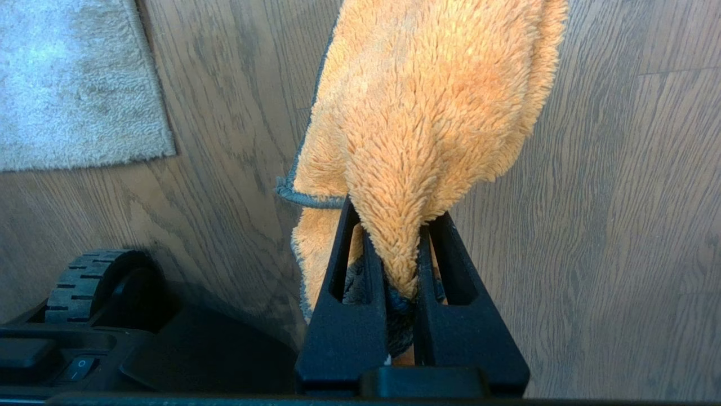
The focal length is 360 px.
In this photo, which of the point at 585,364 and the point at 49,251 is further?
the point at 585,364

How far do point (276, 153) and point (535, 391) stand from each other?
59.1 cm

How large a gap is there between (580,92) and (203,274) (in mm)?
544

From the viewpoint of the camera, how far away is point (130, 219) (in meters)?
0.485

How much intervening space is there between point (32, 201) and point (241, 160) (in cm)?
29.6

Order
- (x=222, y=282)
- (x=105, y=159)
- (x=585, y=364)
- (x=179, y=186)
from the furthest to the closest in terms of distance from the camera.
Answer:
(x=585, y=364)
(x=222, y=282)
(x=179, y=186)
(x=105, y=159)

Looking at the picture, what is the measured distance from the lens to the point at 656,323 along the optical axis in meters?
0.552

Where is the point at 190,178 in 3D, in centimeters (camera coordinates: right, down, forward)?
(-21.5, -3.0, 45.8)

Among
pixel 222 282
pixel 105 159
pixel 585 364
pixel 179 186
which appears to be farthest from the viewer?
pixel 585 364

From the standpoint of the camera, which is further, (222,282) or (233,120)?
(222,282)

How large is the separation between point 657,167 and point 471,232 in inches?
9.52

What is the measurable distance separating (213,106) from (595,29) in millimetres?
430

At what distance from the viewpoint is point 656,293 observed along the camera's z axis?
0.528 m

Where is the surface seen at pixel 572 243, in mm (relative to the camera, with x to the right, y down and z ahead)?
(295, 58, 491)

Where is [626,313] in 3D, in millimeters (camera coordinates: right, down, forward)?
(414, 172, 545)

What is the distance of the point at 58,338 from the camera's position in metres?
0.354

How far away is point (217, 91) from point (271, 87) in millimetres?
62

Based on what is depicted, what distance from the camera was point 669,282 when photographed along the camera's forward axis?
1.701ft

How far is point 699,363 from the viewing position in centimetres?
58.8

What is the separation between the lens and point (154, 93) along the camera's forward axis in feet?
1.328

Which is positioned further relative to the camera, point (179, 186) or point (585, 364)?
point (585, 364)

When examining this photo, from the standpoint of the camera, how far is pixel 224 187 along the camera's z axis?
0.462 metres

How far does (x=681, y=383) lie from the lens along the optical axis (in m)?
0.610
